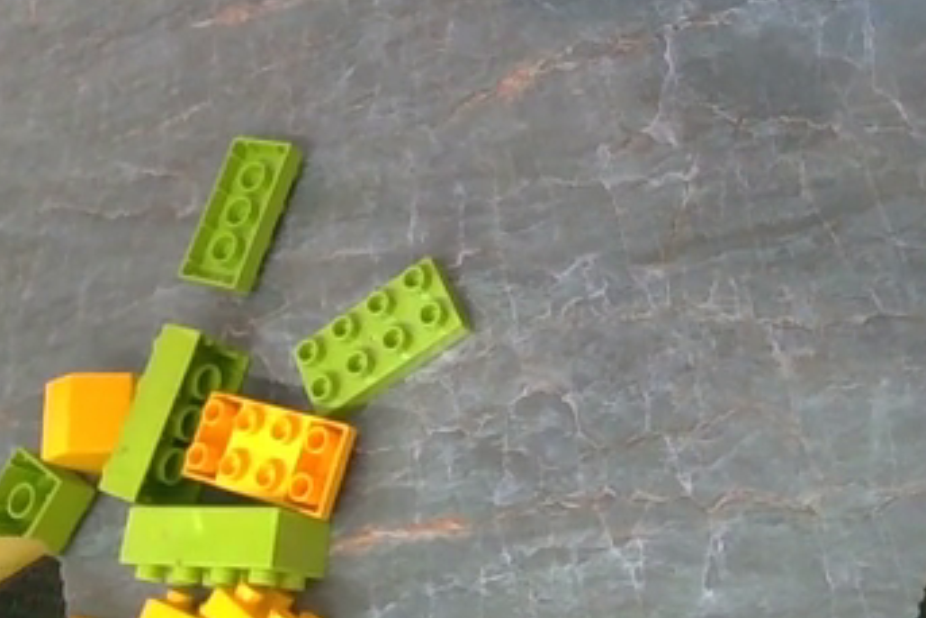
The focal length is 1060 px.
(1) When packing items in order from the camera's right side to its left side, would the gripper be packed before the green brick at x=39, y=503?
Solution: yes
(2) If the photo is rotated 90 degrees clockwise, which ends up farther left: the long green lego at x=190, y=368 or the green brick at x=39, y=503?
Solution: the green brick
(3) Which side of the green brick at x=39, y=503 is the inner side, facing the long green lego at x=190, y=368, in the image, right or left?
Solution: right
(4) In OpenGL-style texture coordinates with v = 0 at the bottom of the image, which has the smaller v, the green brick at x=39, y=503 or the long green lego at x=190, y=368?
Solution: the green brick
(5) Someone who gets it right says the long green lego at x=190, y=368 is on which side of the gripper in the camera view, right or left?
Solution: left
